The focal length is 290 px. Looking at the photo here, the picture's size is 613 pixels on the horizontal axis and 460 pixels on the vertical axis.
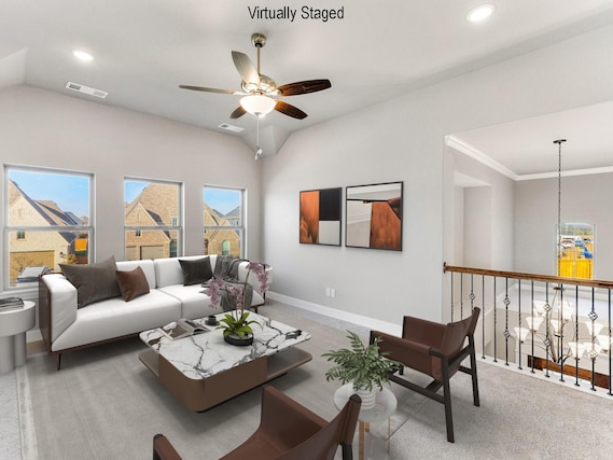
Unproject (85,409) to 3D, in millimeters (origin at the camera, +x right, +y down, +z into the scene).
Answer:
(-1683, 1368, 2150)

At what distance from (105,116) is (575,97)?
212 inches

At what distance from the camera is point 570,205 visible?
6.28 metres

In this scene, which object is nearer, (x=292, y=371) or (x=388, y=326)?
(x=292, y=371)

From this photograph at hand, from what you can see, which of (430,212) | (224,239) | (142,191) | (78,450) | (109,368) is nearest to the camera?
(78,450)

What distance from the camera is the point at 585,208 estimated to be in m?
6.09

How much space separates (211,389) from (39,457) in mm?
1028

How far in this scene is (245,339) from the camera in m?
2.46

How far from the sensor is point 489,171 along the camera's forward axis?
5.42 metres

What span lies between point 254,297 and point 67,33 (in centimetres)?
358

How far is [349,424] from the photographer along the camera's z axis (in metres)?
1.04

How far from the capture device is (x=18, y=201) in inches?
136

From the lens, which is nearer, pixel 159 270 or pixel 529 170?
pixel 159 270

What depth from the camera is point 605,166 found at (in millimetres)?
5792

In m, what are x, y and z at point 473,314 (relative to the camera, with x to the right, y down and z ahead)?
(1.31, 0.66, 2.34)

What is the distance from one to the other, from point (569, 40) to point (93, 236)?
5.73m

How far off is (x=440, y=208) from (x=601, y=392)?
2.10 meters

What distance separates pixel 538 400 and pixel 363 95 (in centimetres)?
361

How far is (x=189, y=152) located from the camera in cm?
486

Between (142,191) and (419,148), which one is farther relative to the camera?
(142,191)

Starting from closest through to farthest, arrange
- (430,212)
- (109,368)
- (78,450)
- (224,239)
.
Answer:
(78,450) < (109,368) < (430,212) < (224,239)

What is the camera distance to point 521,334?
3780 millimetres

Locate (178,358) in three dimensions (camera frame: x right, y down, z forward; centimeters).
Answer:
(-100, 99, 222)
